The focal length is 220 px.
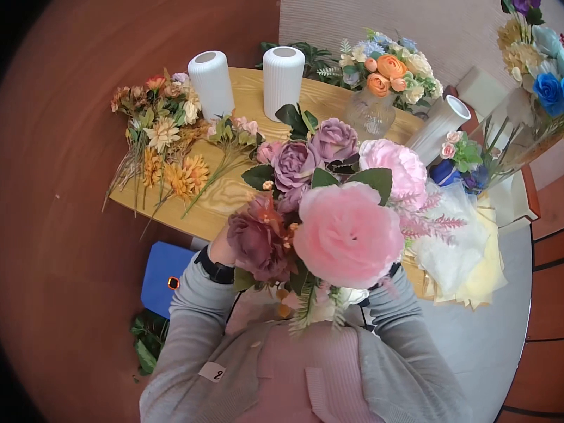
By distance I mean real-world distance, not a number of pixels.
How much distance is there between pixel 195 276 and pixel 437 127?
593 mm

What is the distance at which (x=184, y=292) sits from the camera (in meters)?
0.310

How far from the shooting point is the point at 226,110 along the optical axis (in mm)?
507

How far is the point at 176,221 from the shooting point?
46.2 cm

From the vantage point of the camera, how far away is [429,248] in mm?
411

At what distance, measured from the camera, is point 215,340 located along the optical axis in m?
0.262

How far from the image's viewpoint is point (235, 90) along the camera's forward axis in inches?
24.95

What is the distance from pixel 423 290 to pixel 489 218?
384 millimetres

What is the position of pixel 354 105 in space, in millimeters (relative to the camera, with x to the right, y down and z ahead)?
(167, -254, 450)

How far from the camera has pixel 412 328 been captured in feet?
0.885

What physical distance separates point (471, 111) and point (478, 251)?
54.25 inches

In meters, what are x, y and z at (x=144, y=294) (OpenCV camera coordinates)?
(-0.561, 0.323, 0.691)

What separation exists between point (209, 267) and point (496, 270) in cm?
78.7

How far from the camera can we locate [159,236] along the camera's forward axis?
2.455 ft

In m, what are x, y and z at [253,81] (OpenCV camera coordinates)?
(-0.105, -0.432, 0.627)

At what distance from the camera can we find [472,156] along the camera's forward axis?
370 mm

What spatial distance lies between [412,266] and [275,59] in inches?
22.69

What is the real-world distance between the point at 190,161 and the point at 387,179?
18.91 inches
